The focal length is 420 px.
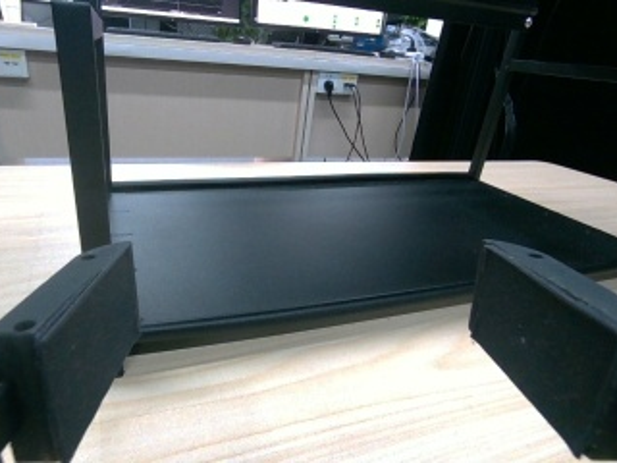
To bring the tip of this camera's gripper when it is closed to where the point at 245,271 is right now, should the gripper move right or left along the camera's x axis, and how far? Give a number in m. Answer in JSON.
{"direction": "left", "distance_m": 0.032}

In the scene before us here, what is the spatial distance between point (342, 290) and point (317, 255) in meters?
0.04

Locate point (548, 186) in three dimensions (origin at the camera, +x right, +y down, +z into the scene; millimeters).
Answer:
(261, -50, 480)

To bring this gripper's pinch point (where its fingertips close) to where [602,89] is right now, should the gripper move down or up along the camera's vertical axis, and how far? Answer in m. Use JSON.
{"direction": "up", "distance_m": 0.368}

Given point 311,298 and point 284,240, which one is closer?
point 311,298

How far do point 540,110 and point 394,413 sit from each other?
134.2 centimetres

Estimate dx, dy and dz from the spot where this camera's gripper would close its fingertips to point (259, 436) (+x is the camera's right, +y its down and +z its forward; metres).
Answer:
(-0.016, 0.061, 0.023)

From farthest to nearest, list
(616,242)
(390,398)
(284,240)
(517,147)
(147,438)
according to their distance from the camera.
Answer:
1. (517,147)
2. (616,242)
3. (284,240)
4. (390,398)
5. (147,438)

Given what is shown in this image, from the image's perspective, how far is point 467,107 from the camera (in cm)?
134.7

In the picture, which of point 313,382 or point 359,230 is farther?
point 359,230

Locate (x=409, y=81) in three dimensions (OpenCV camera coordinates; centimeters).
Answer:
(38.0, -56.8, 162.5)

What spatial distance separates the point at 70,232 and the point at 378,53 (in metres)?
1.78

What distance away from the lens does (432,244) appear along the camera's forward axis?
10.64 inches

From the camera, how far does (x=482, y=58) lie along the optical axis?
4.297ft

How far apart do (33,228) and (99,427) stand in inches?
6.71

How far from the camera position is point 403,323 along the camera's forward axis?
0.21 m

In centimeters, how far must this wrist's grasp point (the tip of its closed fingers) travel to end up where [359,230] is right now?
16.5

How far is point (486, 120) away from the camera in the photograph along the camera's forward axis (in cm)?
39.0

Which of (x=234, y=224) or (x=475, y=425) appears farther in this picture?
(x=234, y=224)

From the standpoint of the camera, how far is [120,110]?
4.099ft

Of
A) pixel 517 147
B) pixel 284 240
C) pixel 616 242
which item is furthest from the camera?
pixel 517 147

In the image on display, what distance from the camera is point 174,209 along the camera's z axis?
26.7 cm

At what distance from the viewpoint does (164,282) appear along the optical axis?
0.19 meters

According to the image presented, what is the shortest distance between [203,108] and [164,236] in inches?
48.00

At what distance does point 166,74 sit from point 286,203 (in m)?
1.15

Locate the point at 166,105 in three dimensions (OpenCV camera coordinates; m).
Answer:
(-0.454, -0.405, 1.299)

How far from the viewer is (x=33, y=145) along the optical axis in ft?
3.92
